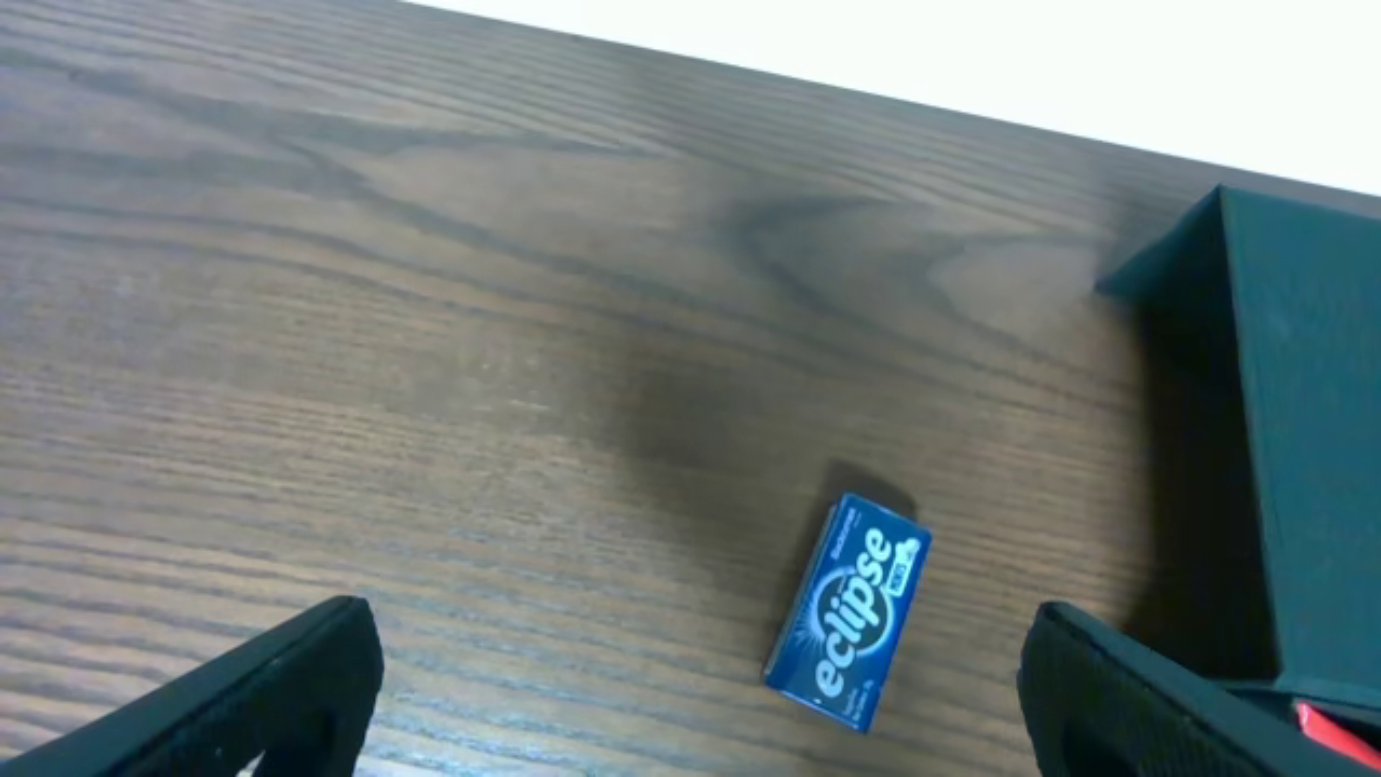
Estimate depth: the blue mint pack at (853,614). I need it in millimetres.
The camera is 254 millimetres from the blue mint pack at (853,614).

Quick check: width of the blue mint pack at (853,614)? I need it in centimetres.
Approximately 3.9 centimetres.

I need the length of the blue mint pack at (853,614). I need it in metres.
I'd put the blue mint pack at (853,614) at 0.077 metres.

